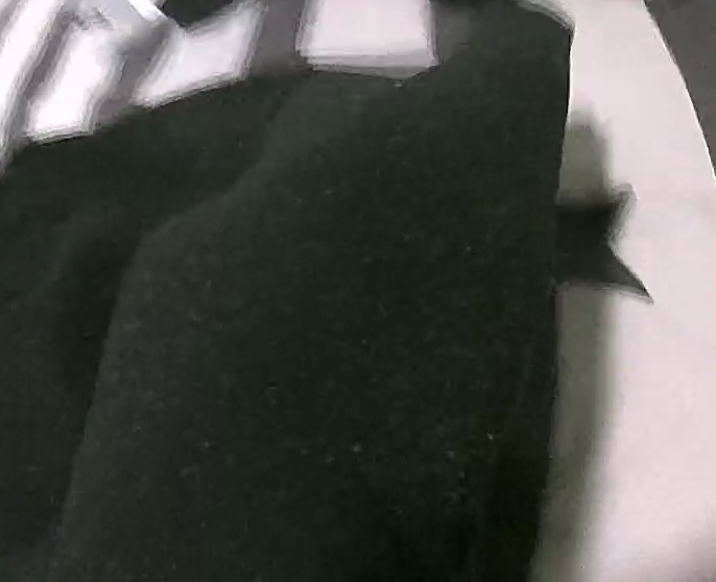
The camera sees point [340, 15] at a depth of 32.1cm.
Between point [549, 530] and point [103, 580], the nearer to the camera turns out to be point [103, 580].
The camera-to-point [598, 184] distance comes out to 21.9cm.
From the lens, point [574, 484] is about 17.1cm away.
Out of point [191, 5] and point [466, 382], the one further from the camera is point [191, 5].
